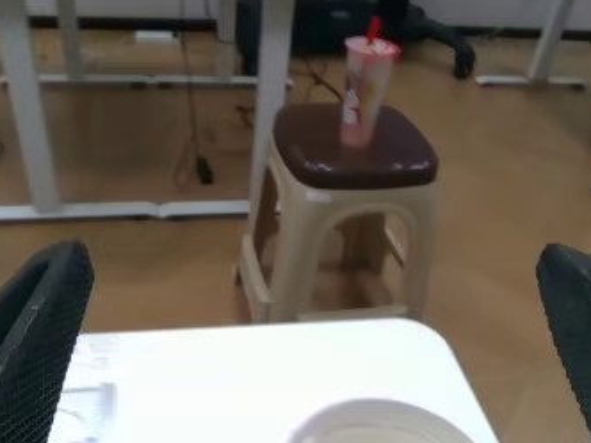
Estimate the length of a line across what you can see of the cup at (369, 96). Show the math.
True size ≈ 17.8 cm
Edge pixels: (366, 144), (373, 41)
Size in pixels = √((373 - 366)² + (144 - 41)²) = 103 px
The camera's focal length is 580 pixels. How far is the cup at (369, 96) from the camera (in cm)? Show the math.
Distance from the camera = focal length · true size / size in pixels = 580 · 17.8 / 103 = 100.2 cm
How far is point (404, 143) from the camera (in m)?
1.089
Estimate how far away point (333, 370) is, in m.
0.335
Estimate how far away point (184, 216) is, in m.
1.664
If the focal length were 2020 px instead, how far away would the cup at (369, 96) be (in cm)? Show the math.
Distance from the camera = focal length · true size / size in pixels = 2020 · 17.8 / 103 = 349.1 cm
